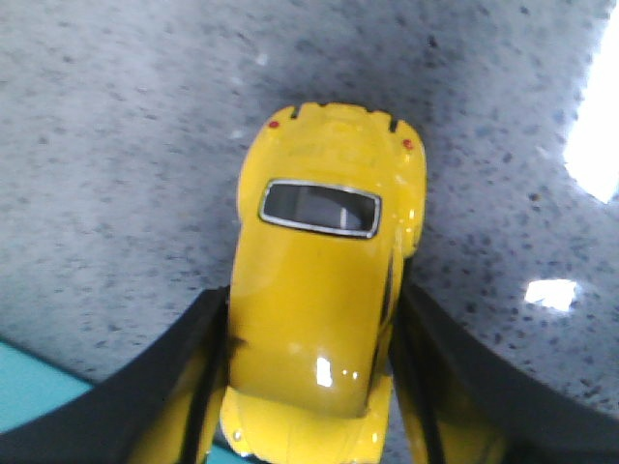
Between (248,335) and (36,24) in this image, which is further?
(36,24)

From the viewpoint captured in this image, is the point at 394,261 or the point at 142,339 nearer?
the point at 394,261

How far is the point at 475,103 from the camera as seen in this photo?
12.3 cm

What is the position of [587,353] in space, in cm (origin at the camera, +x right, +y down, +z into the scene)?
(7.5, 3.8, 12.9)

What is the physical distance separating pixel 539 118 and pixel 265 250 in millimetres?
75

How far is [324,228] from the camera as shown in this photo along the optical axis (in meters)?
0.106

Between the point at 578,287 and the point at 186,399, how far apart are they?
10.2 centimetres

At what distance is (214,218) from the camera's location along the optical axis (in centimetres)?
15.9

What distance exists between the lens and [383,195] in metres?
0.107

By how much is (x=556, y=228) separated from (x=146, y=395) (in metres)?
0.105

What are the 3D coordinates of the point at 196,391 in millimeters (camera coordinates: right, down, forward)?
(-21, 34, 90)

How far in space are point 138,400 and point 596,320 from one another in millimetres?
115

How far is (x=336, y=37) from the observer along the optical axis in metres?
0.130

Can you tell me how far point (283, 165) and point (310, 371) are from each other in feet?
0.152

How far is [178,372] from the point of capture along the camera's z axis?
0.079 meters

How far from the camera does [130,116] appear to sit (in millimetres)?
160

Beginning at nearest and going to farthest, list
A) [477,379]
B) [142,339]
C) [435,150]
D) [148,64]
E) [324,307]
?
[477,379] < [324,307] < [435,150] < [148,64] < [142,339]

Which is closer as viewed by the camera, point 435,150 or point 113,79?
point 435,150

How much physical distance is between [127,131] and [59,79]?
3.2 cm

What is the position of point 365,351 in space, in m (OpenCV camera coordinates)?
(0.012, 0.031, 0.103)

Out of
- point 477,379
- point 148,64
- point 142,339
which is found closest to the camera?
point 477,379

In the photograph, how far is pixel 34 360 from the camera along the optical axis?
0.631 ft

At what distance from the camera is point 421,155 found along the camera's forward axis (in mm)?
115
